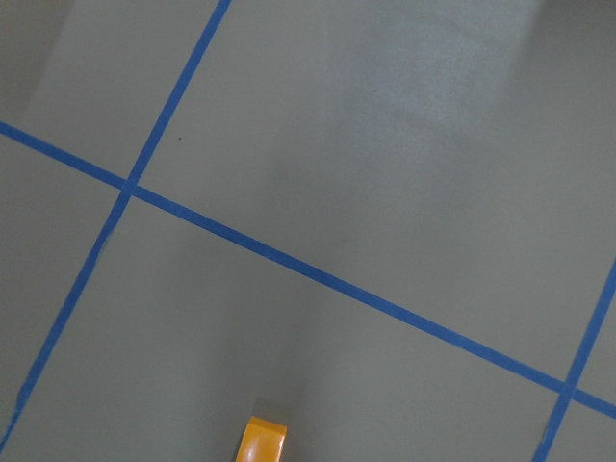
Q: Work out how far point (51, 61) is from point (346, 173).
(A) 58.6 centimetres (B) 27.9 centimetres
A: B
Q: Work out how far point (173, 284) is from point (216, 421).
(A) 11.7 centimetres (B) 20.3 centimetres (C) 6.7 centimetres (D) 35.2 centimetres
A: A
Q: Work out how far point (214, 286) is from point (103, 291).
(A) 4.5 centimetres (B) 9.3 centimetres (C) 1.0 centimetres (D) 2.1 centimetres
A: B
